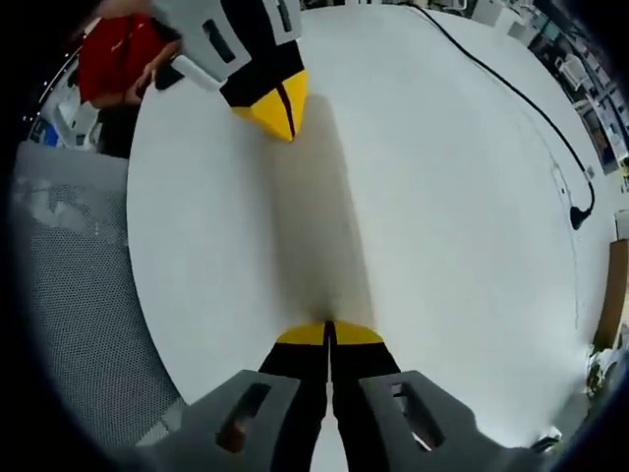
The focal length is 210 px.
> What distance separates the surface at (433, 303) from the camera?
The surface at (433, 303) sits about 14.5 centimetres away.
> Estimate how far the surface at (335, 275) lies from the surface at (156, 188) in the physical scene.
21.9 centimetres
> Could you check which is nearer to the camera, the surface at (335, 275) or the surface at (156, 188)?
Going with the surface at (335, 275).
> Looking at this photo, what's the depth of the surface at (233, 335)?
Its depth is about 14.9 centimetres.
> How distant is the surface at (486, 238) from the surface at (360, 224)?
~12.2 centimetres
